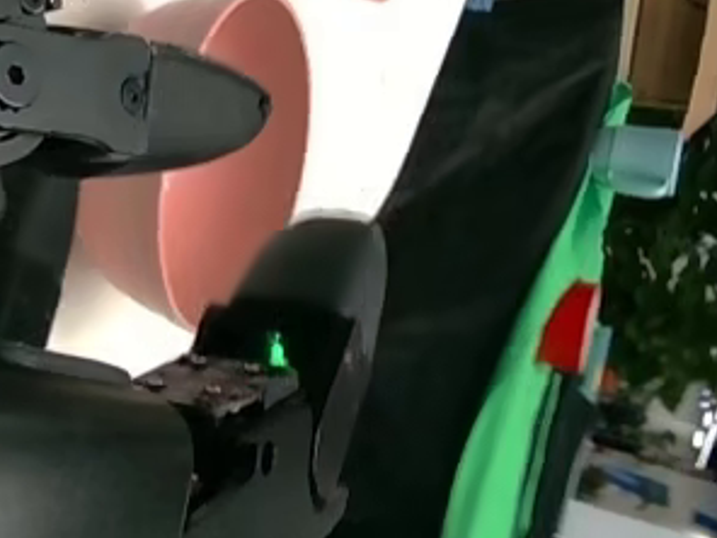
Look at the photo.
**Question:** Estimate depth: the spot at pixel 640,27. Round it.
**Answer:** The spot at pixel 640,27 sits about 184cm away.

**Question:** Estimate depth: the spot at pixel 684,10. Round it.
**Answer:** The spot at pixel 684,10 sits about 180cm away.

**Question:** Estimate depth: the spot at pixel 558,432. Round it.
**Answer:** The spot at pixel 558,432 sits about 127cm away.

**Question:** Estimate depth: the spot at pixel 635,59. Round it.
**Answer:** The spot at pixel 635,59 sits about 188cm away.

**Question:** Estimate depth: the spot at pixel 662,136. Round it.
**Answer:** The spot at pixel 662,136 sits about 107cm away.

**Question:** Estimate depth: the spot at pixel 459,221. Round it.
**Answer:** The spot at pixel 459,221 sits about 98cm away.

